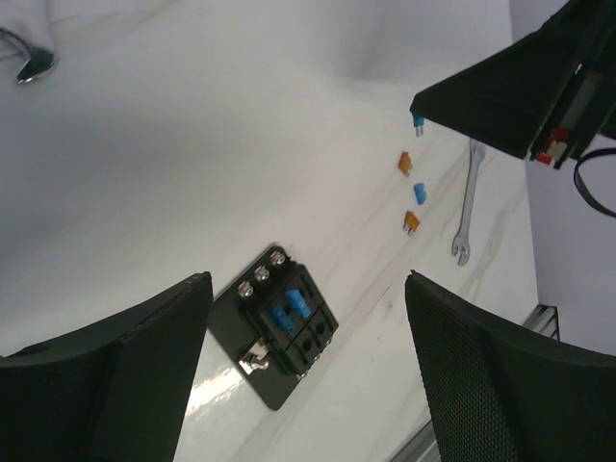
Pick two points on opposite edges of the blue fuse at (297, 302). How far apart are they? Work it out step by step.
True span ≈ 2.0 cm
Edge pixels: (290, 291), (307, 318)
Span in the image = sqrt((307 - 290)^2 + (318 - 291)^2) = 32 px
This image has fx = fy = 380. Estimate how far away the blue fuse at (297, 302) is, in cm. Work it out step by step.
Distance = focal length * true span / span in the image = 380 * 2.0 / 32 = 23.8 cm
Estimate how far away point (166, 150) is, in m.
0.20
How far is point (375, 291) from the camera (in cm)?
32.5
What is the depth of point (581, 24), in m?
0.18
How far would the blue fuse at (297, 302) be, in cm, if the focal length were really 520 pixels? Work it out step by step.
Distance = focal length * true span / span in the image = 520 * 2.0 / 32 = 32.5 cm
